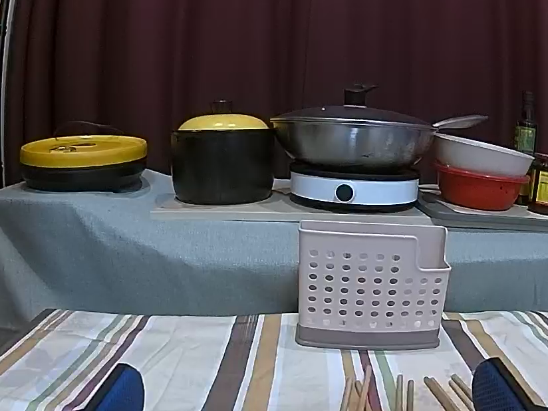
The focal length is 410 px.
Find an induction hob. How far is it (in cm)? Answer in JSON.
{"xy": [354, 192], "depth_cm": 68.3}
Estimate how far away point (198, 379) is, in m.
0.416
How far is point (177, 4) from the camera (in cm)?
99.5
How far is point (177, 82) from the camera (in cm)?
107.3
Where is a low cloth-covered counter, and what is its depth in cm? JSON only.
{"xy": [169, 239], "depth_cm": 65.1}
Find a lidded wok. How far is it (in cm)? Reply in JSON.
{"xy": [356, 139], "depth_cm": 65.8}
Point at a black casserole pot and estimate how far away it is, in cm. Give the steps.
Pixel: (223, 165)
Endpoints: (172, 153), (273, 153)
Span in the image = 273 - 172 = 101 px
True span ≈ 19.9 cm
Distance from the camera = focal length · true span / span in the image = 410 · 19.9 / 101 = 80.8 cm
